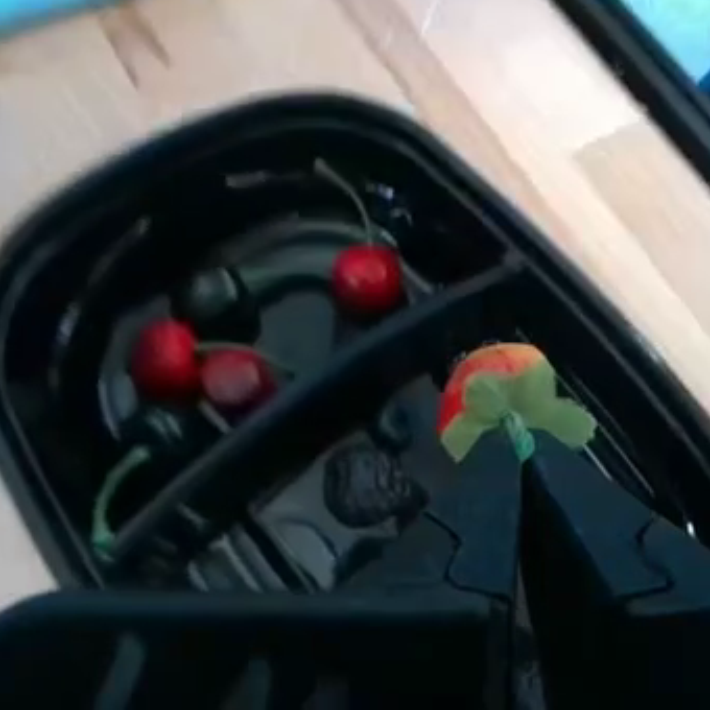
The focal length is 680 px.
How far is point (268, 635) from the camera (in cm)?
3.5
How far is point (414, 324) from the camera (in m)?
0.213
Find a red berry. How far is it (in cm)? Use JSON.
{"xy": [163, 364], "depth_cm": 21.4}
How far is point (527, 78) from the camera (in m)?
0.325
